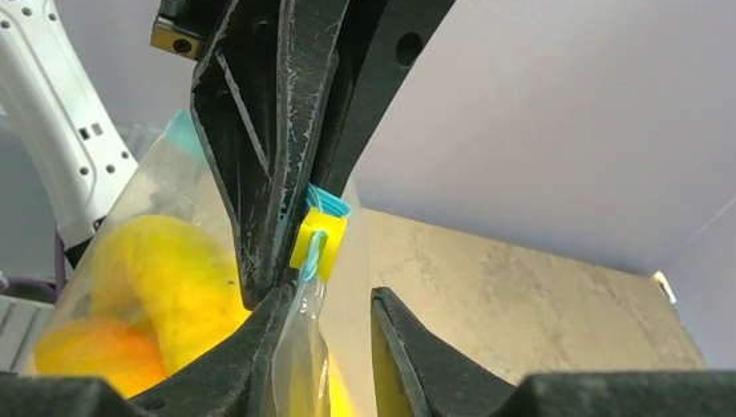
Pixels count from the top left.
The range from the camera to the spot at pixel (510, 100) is 71.5cm.
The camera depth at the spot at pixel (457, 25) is 64.4cm.
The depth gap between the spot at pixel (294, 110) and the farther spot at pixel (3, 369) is 28.6cm.
